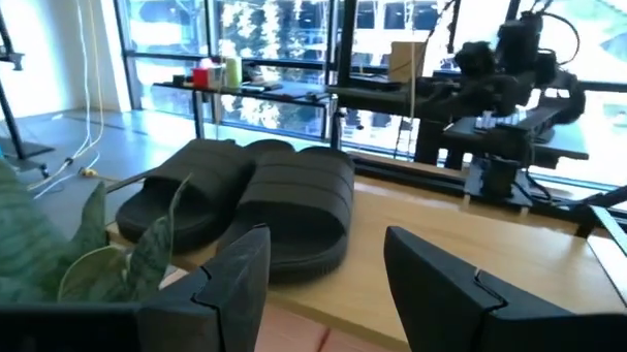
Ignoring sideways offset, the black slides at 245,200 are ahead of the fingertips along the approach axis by 15.3 cm.
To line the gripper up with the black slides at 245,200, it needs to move 5.5 cm to the left.
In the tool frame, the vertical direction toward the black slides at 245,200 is down.
